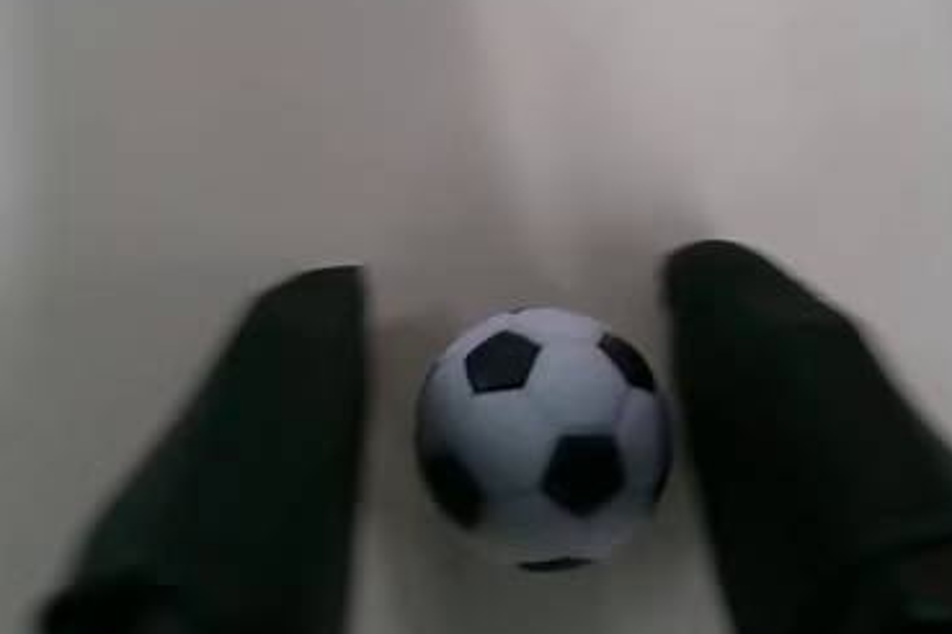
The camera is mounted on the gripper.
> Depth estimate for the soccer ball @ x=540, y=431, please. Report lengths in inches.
Looks like 3.2 inches.
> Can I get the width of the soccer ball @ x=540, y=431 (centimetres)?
Approximately 2.2 centimetres.
